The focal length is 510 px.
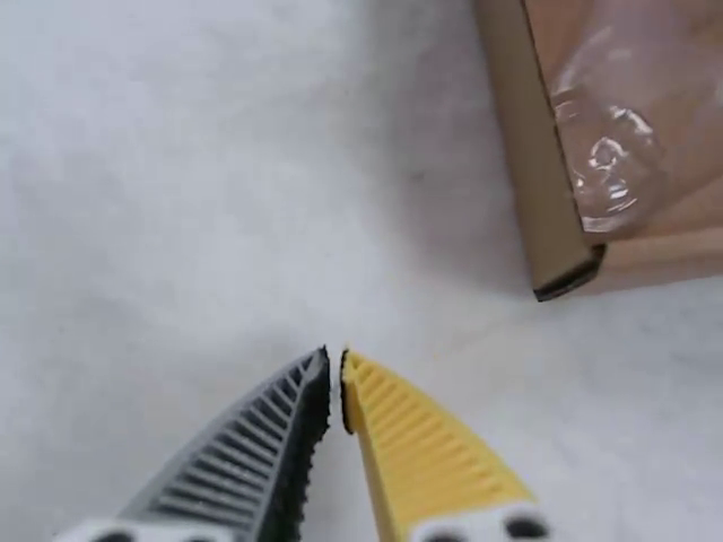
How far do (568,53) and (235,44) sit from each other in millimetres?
104

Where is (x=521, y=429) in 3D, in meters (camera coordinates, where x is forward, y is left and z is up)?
(0.144, -0.045, -0.045)

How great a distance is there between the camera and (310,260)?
0.15 meters

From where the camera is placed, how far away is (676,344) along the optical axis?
14.6cm

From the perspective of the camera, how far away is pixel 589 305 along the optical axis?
15.0cm

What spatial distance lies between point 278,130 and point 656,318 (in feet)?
0.41

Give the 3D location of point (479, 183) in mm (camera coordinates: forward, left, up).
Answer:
(154, -35, 26)

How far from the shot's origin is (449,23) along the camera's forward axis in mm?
161

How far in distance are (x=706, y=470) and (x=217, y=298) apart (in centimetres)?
14.7

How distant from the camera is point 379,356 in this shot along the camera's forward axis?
149 mm

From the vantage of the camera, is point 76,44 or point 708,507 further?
point 76,44

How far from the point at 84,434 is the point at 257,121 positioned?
0.11 m

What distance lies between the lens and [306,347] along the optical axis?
14.8cm

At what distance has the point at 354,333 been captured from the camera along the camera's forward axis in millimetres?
148

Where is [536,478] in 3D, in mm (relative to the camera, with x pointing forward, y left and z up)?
(141, -48, -58)

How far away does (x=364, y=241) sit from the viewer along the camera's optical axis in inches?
5.93

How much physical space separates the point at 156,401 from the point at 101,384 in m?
0.02

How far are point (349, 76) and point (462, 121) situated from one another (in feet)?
0.12

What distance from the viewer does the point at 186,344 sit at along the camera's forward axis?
0.15 m
